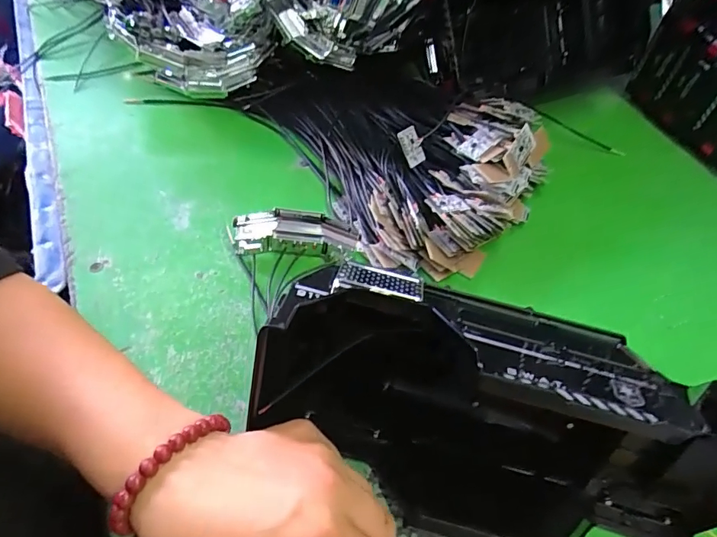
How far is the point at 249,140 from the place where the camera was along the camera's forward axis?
1.581 ft

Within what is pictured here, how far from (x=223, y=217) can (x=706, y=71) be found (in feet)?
1.645

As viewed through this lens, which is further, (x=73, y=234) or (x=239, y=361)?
(x=73, y=234)

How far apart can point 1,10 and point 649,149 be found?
96.0 cm

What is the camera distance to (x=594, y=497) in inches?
11.38

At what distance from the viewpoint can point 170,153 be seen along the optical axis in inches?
18.28

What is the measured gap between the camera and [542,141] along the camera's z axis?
0.459 m

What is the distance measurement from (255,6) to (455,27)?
0.220m

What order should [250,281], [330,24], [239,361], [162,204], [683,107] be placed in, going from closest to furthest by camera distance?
[239,361] < [250,281] < [162,204] < [330,24] < [683,107]

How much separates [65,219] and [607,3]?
2.021ft

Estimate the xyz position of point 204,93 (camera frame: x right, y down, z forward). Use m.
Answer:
(-0.158, -0.180, 0.483)

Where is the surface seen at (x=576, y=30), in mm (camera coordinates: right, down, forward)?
(259, -282, 558)

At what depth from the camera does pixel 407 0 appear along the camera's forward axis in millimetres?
442

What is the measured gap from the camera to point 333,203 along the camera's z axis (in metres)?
0.429

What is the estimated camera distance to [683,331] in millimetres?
389

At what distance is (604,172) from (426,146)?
7.62 inches

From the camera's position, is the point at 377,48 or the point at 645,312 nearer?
the point at 645,312

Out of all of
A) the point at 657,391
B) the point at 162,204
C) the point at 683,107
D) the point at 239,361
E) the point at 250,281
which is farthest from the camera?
the point at 683,107

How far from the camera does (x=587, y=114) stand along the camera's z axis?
1.809ft

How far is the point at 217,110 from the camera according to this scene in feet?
1.621

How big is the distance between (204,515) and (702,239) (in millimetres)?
486

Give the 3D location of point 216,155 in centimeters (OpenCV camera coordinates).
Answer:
(-14.2, -11.3, 46.9)

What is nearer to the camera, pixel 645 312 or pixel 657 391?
pixel 657 391
